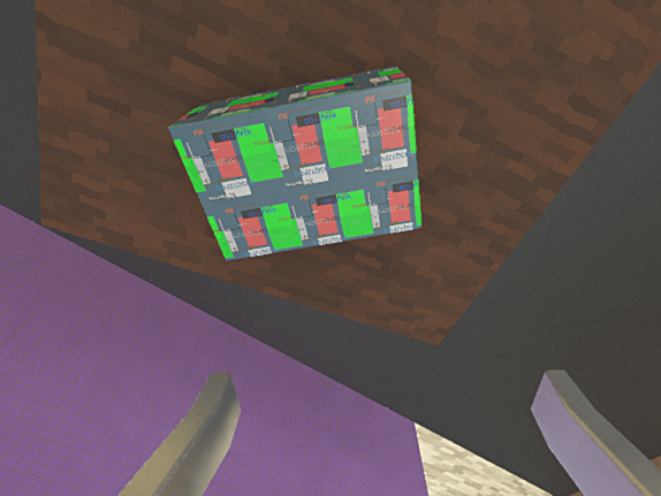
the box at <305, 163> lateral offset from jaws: 4.2 centimetres to the left
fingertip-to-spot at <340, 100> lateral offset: 2.0 centimetres to the left
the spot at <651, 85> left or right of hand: Right
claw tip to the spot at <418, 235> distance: 23.3 centimetres
